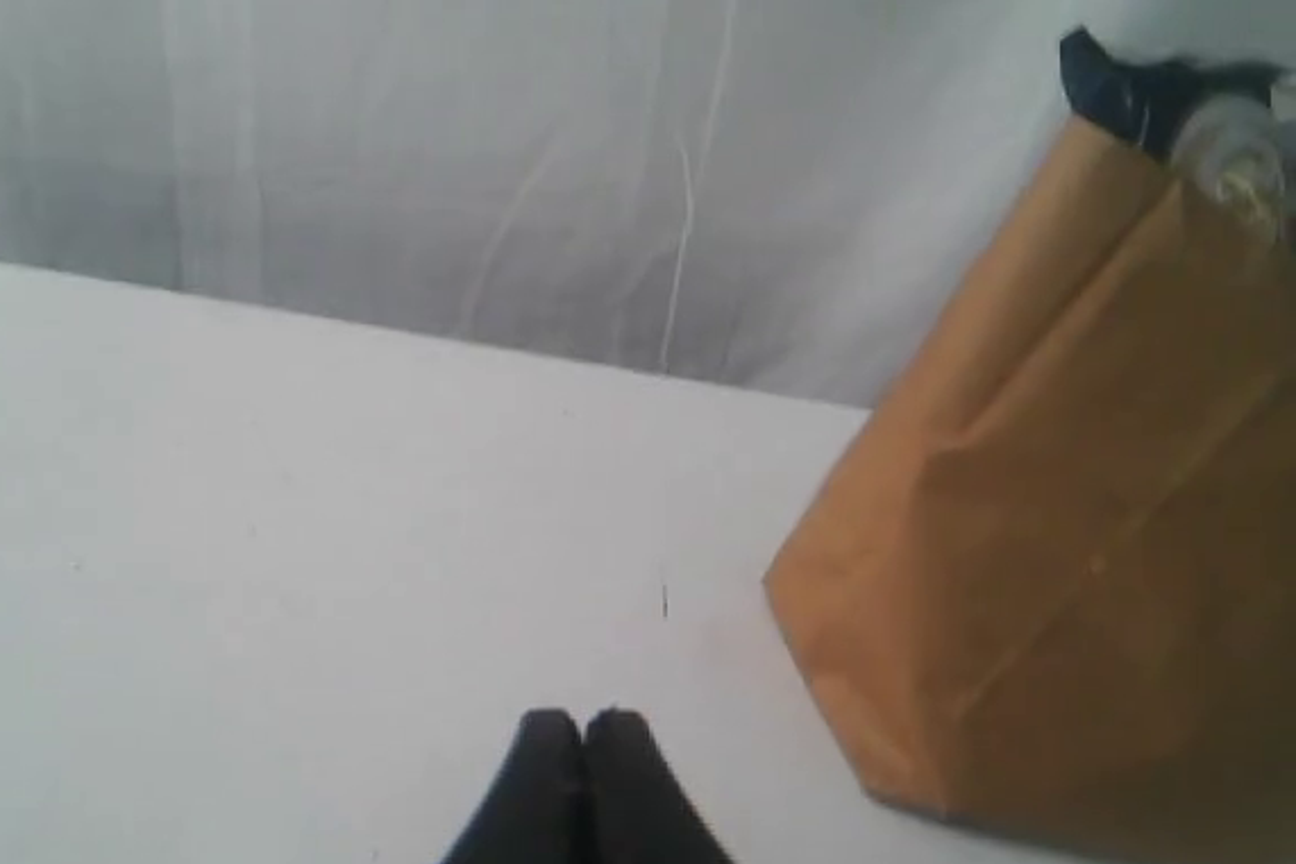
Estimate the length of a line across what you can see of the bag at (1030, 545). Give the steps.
True size: about 25.1 cm
Edges: (1030, 189), (1030, 837)
Size in pixels = 837 - 189 = 648 px
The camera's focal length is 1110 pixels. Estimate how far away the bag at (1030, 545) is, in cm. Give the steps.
Depth = focal length * true size / size in pixels = 1110 * 25.1 / 648 = 43.0 cm
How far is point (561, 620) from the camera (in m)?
0.529
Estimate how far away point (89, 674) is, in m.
0.452
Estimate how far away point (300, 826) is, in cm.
40.7
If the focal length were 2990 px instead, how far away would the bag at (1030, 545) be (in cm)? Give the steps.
Depth = focal length * true size / size in pixels = 2990 * 25.1 / 648 = 115.8 cm
